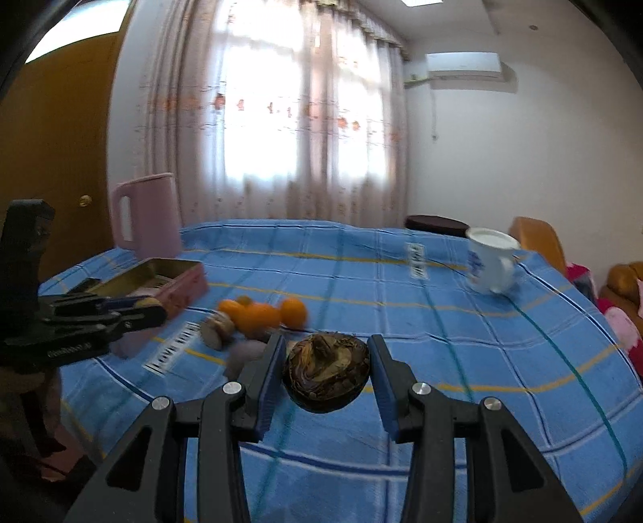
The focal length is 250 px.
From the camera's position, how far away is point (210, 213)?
1.151 metres

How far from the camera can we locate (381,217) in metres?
2.219

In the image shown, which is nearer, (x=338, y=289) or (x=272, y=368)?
(x=272, y=368)

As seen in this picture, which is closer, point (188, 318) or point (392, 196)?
point (188, 318)

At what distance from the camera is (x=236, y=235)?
0.566 m

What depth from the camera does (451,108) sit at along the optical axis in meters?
1.824

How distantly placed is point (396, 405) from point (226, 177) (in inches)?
52.39

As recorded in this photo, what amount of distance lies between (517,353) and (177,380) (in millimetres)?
370

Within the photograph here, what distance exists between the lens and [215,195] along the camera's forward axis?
1.137m

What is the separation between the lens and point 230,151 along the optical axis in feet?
3.656

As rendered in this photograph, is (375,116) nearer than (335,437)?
No

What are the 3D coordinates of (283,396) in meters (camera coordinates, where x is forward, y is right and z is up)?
(0.188, -0.034, -0.100)

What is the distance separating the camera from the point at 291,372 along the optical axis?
97 mm

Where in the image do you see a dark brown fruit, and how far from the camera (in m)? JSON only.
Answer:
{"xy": [326, 371], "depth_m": 0.095}

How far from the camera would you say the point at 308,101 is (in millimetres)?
1277

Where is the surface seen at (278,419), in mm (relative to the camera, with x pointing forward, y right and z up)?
(167, -36, -110)

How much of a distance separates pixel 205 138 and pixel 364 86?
1.469 meters

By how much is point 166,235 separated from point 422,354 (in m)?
0.591
